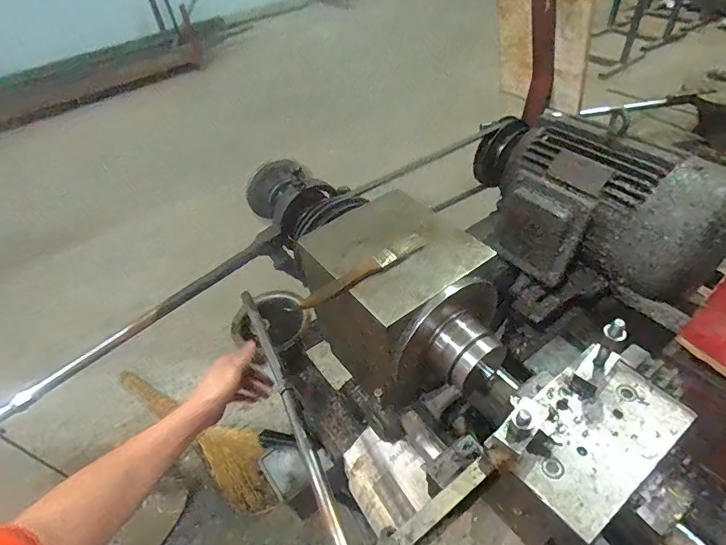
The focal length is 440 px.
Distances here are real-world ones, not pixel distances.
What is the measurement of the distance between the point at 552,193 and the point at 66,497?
2.163ft

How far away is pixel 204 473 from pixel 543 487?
123.1cm

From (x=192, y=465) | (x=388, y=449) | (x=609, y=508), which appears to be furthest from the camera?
(x=192, y=465)

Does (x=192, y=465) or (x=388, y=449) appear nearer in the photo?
(x=388, y=449)

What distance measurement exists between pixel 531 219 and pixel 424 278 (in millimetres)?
253

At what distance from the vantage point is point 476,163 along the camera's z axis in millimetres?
788

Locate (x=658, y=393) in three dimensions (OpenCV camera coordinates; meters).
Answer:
(0.301, 0.124, 0.449)

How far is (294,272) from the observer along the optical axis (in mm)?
637

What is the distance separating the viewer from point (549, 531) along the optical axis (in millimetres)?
401

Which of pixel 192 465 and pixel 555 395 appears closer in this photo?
pixel 555 395

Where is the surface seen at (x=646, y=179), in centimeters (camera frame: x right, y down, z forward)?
(37.6, -12.3, 58.5)

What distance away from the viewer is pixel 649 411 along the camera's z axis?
43.7cm

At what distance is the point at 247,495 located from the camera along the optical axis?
1304mm

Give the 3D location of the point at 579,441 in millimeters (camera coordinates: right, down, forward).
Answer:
(208, 162, 422)

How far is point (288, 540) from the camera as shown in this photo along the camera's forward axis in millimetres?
1225

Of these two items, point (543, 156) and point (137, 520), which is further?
point (137, 520)

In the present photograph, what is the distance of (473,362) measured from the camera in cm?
44.3

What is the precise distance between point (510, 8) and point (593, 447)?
31.26 inches

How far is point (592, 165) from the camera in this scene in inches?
24.33

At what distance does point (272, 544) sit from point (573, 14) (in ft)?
4.665

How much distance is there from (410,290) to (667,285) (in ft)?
1.299

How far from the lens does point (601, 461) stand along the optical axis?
40.7 cm

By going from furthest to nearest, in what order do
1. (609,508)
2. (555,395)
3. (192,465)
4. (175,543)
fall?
(192,465) → (175,543) → (555,395) → (609,508)
